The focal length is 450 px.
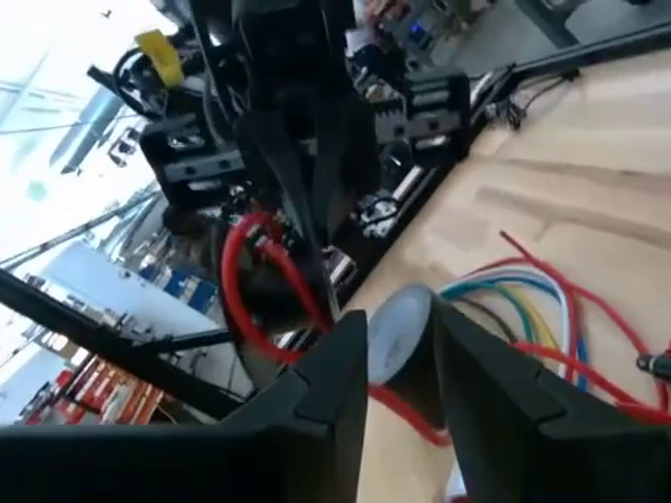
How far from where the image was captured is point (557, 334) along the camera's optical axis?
32.5cm

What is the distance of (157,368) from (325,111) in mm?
625

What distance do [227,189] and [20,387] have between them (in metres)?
4.78

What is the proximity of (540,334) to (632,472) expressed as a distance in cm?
32.7

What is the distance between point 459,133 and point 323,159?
0.09 metres

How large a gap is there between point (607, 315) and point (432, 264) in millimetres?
280

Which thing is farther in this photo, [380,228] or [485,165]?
[380,228]

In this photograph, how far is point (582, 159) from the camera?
431mm

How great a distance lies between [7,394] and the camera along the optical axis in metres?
4.01

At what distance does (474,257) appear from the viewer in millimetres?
492

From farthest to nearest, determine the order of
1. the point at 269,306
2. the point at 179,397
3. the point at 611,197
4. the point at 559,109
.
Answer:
the point at 179,397 > the point at 559,109 > the point at 611,197 > the point at 269,306

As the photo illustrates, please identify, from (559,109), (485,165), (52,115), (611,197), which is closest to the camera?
(611,197)

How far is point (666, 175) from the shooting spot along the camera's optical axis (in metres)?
0.33

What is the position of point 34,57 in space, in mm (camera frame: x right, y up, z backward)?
(-2306, 1487, -3566)

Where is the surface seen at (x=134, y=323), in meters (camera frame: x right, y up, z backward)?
(-2.111, -0.759, -4.901)

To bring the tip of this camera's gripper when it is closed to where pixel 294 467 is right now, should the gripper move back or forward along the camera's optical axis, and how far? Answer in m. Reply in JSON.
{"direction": "back", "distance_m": 0.070}

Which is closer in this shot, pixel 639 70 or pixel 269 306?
pixel 269 306

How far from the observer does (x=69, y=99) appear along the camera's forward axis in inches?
167.44

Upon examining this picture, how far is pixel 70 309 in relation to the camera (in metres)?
0.71

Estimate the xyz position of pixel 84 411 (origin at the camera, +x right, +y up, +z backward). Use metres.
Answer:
(-2.042, -1.306, -3.803)

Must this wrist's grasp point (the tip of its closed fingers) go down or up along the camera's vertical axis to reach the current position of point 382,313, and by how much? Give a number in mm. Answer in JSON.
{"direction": "down", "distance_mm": 41}

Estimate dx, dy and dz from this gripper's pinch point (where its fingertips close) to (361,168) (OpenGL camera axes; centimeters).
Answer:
(-0.3, 6.3, -13.7)

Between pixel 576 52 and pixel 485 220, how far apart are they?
25.5 cm

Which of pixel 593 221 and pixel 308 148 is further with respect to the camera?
pixel 593 221

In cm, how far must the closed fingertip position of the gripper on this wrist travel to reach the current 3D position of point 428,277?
46.2

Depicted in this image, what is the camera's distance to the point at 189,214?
27.7 centimetres

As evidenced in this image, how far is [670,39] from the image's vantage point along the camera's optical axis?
0.41 meters
